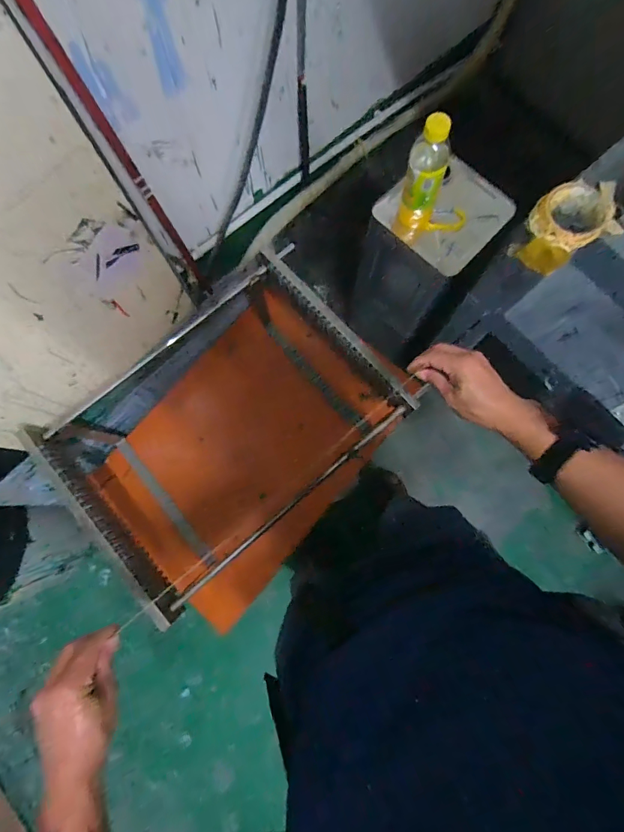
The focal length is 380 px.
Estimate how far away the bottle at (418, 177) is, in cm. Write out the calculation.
Edge pixels: (439, 112), (409, 244)
Actual size ~ 25.6 cm
Apparent size = sqrt((439 - 409)**2 + (244 - 112)**2) = 135 px
Distance from the camera = focal length * actual size / apparent size = 380 * 25.6 / 135 = 72.1 cm
